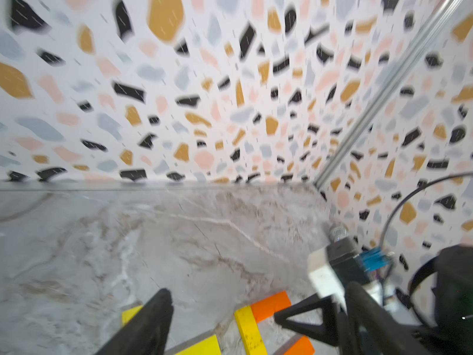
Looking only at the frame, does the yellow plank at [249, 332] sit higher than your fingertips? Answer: no
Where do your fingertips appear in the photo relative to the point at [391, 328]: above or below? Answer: above
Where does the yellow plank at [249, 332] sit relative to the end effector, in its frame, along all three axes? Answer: left 0.1 in, then down 10.7 in, then forward 5.2 in
